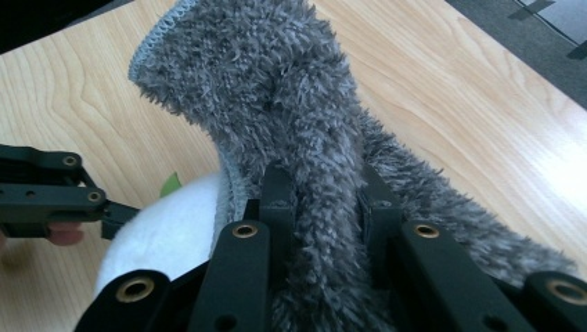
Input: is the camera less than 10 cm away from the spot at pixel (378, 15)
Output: No.
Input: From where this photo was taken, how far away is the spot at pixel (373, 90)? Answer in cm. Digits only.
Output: 26.5
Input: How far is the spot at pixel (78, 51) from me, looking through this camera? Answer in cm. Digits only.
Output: 28.4
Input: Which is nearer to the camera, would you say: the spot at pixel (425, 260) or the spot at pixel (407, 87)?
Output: spot at pixel (425, 260)
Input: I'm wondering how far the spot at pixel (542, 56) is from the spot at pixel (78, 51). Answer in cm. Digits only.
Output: 143.2
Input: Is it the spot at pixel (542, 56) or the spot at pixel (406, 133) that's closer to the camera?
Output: spot at pixel (406, 133)
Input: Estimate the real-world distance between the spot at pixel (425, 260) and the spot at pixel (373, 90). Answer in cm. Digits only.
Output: 22.5
